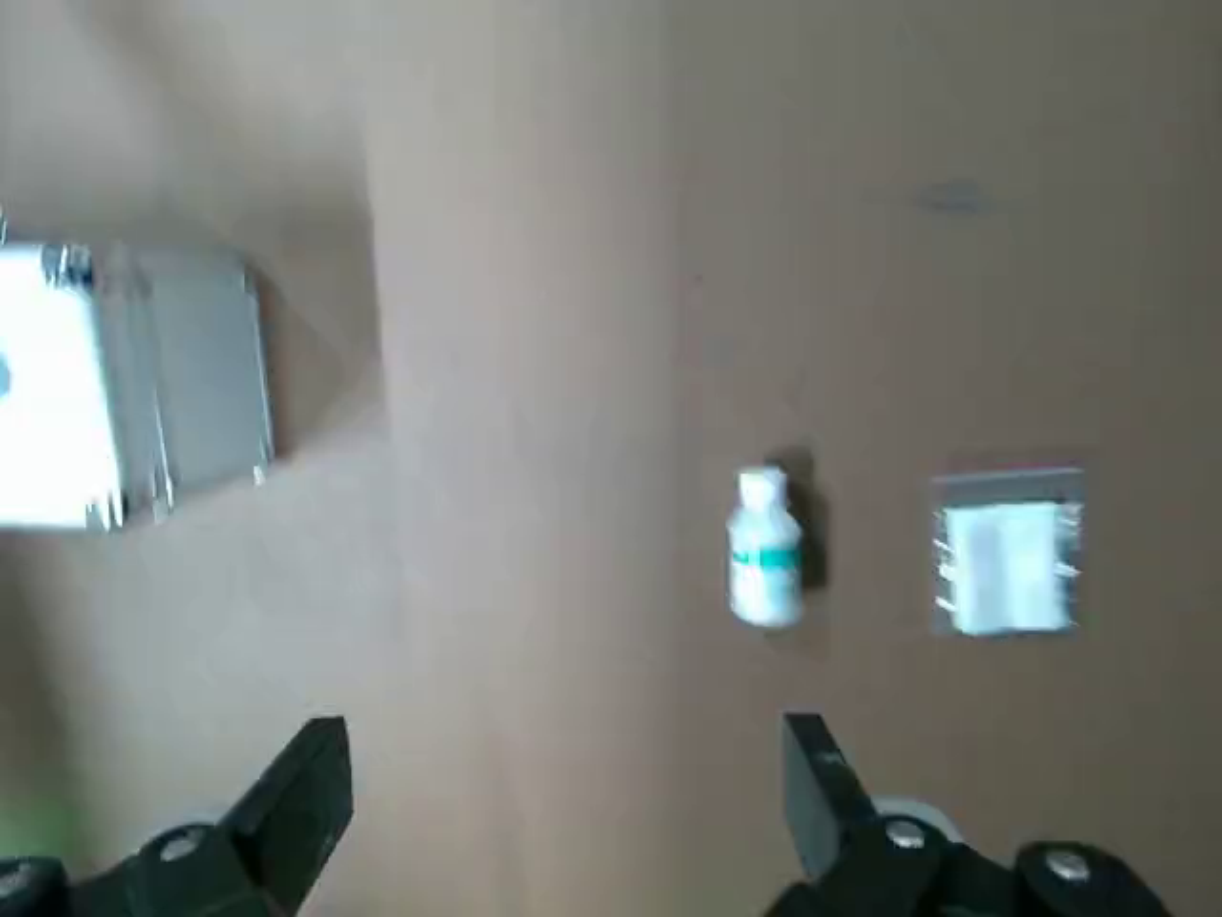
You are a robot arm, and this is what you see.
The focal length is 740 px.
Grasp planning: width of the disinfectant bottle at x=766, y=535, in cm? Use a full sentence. The real width of the disinfectant bottle at x=766, y=535 is roughly 4 centimeters.
